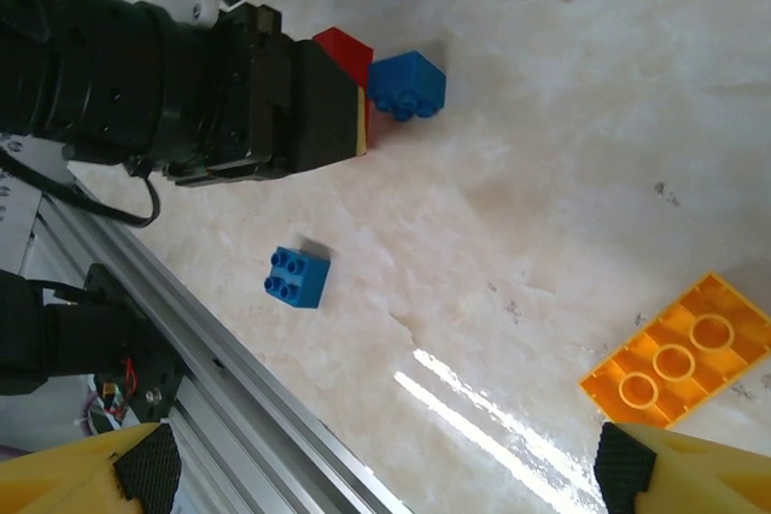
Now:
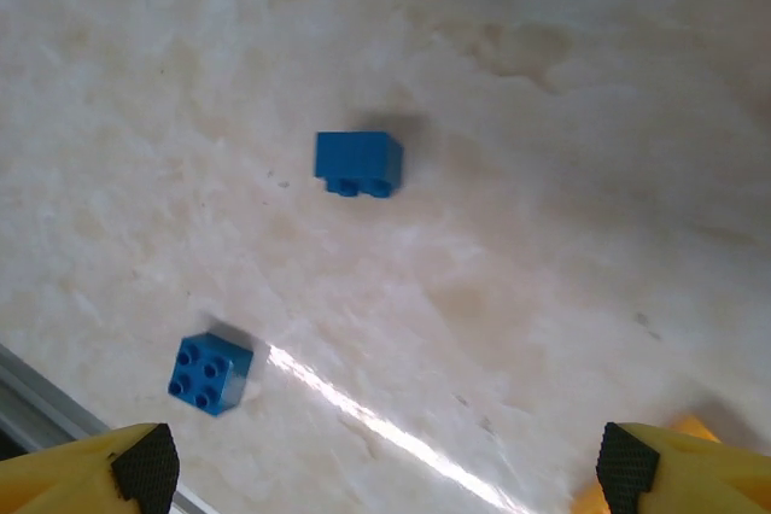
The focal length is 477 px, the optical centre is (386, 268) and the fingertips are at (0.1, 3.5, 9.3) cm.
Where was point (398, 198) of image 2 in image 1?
[441, 116]
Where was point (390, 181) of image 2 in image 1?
[433, 101]
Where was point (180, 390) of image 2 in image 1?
[271, 285]
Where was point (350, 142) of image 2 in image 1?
[392, 64]
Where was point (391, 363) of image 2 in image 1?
[432, 259]
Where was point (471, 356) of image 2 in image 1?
[499, 244]
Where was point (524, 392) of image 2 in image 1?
[546, 273]
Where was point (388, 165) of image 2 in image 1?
[427, 84]
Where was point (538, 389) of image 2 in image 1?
[559, 268]
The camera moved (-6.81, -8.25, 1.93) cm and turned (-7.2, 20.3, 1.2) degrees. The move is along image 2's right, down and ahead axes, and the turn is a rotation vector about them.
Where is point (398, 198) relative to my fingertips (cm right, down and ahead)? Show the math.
Same point in image 1: (441, 116)
Lens distortion: small
Without the rotation = (441, 116) rotated by (7.2, -20.3, -1.2) degrees = (264, 42)
Disparity in y = 42 − 198 = -156 px
Pixels from centre = 42 − 268 = -226 px
Depth = (focal length × move down − pixels from centre × move ahead) ÷ disparity = (477 × (-8.25) − (-226) × 1.93) ÷ (-156) = (-3935.25 − (-436.18)) ÷ (-156) = -3499.07 ÷ (-156) = 22.4 cm
Right of the camera = (x − centre x) × depth ÷ focal length = (398 − 386) × 22.4 ÷ 477 = 0.6 cm
Down from the camera = (y − centre y) × depth ÷ focal length = (198 − 268) × 22.4 ÷ 477 = -3.3 cm
From the fingertips = (right, down, depth) − fingertips = (0.6, -3.3, 22.4) − (0.1, 3.5, 9.3) = (0.5, -6.8, 13.1) cm
Between the fingers? no
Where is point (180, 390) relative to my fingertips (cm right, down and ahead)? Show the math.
Same point in image 1: (271, 285)
Lens distortion: small
Without the rotation = (271, 285) rotated by (7.2, -20.3, -1.2) degrees = (65, 227)
Disparity in y = 227 − 390 = -163 px
Pixels from centre = 227 − 268 = -41 px
Depth = (focal length × move down − pixels from centre × move ahead) ÷ disparity = (477 × (-8.25) − (-41) × 1.93) ÷ (-163) = (-3935.25 − (-79.13)) ÷ (-163) = -3856.12 ÷ (-163) = 23.7 cm
Right of the camera = (x − centre x) × depth ÷ focal length = (180 − 386) × 23.7 ÷ 477 = -10.2 cm
Down from the camera = (y − centre y) × depth ÷ focal length = (390 − 268) × 23.7 ÷ 477 = 6.1 cm
From the fingertips = (right, down, depth) − fingertips = (-10.2, 6.1, 23.7) − (0.1, 3.5, 9.3) = (-10.3, 2.6, 14.4) cm
Between the fingers? no
